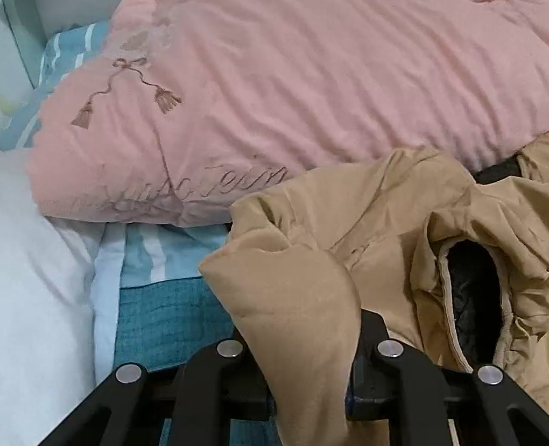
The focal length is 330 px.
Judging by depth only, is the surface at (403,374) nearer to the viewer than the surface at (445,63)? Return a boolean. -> true
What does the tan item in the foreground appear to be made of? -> Soft woven fabric
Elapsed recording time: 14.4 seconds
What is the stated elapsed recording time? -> 14.4 seconds
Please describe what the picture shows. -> A black gripper is positioned at a tan piece of fabric lying on a bed, with a large pink embroidered item behind it and white and blue bedding to the left.
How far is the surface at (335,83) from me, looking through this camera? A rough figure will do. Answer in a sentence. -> That's 9 inches.
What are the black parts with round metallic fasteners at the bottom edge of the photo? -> Parts of a gripper
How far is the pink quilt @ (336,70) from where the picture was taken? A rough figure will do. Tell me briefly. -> Estimated at 9 inches.
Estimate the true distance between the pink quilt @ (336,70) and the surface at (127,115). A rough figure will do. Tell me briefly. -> About 6 inches apart.
